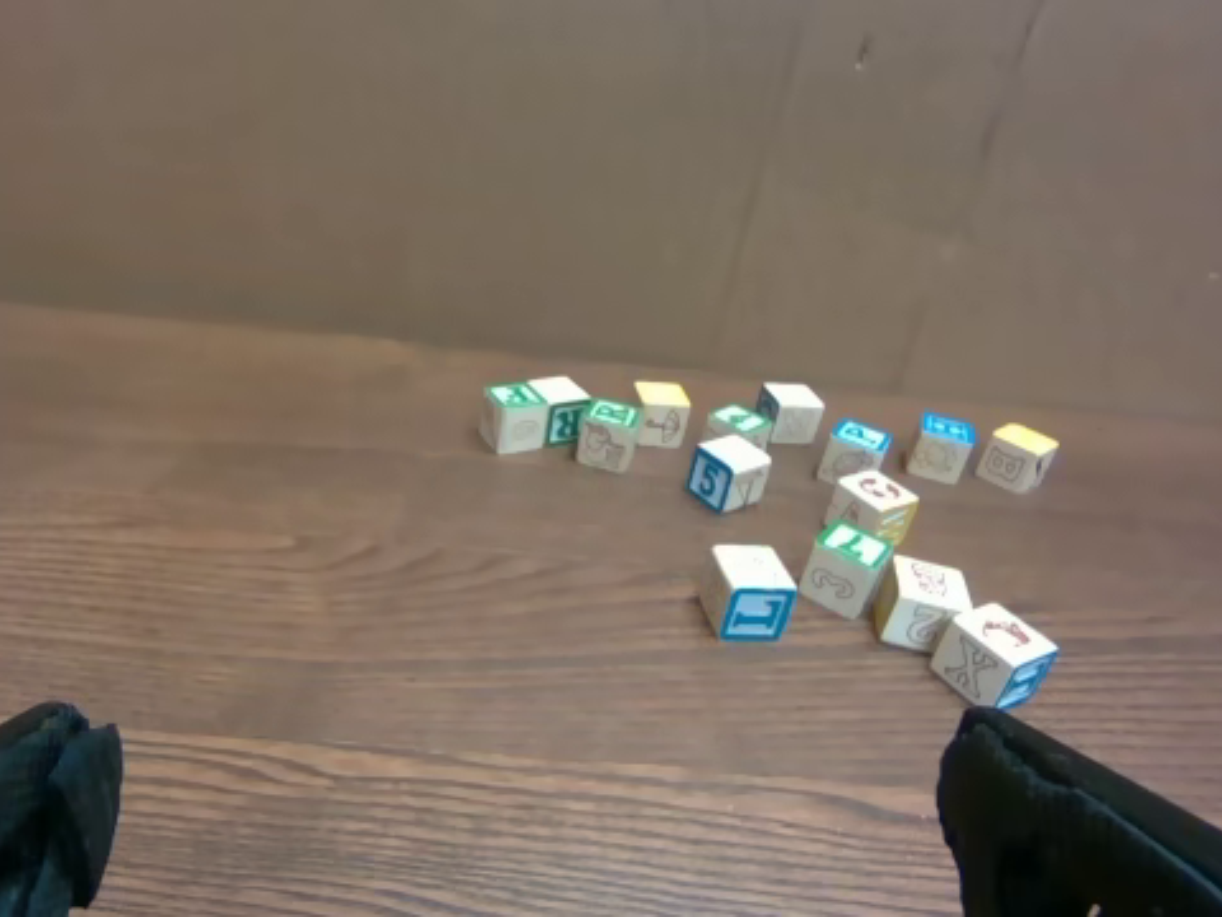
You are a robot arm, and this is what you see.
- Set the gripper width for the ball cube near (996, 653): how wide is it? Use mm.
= 43
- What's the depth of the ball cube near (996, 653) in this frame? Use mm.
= 334
